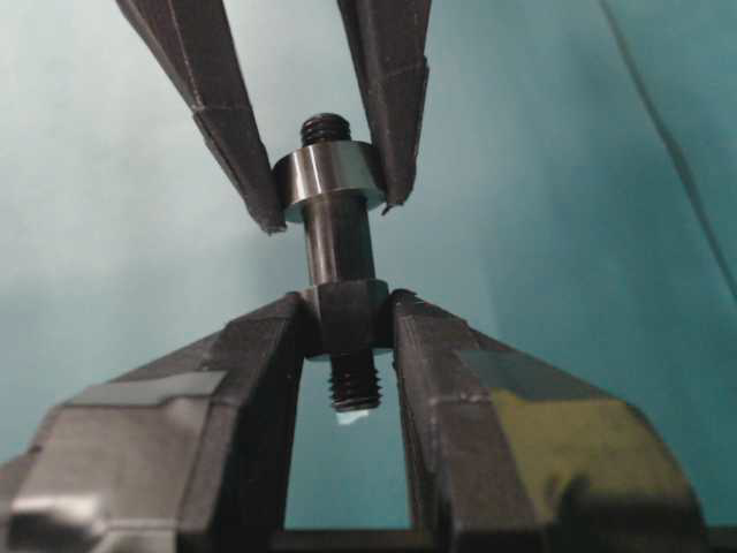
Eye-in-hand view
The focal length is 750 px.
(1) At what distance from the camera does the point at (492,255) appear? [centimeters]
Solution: 31.2 cm, roughly.
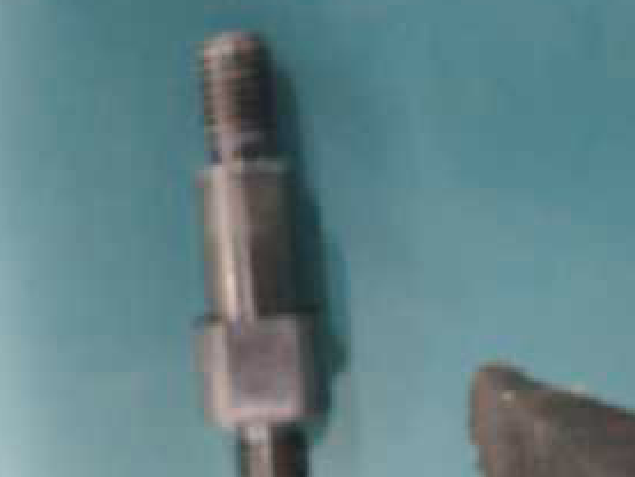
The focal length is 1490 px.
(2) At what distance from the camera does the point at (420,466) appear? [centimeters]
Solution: 23.1 cm, roughly.
